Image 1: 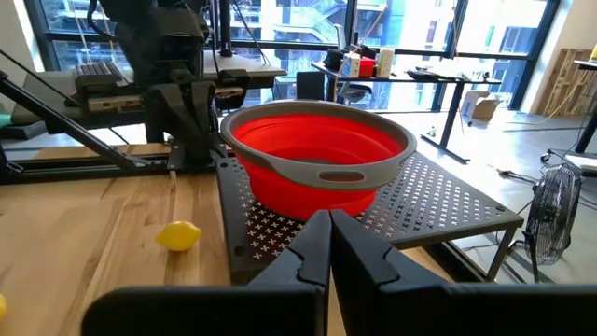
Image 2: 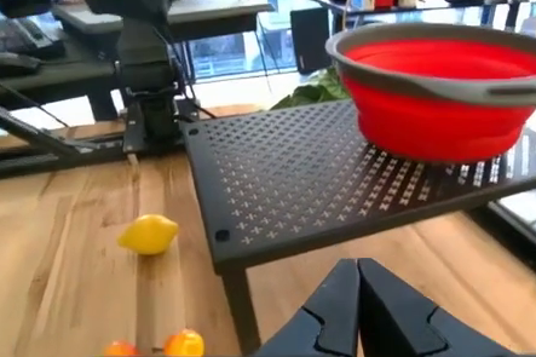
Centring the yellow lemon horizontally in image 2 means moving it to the right.
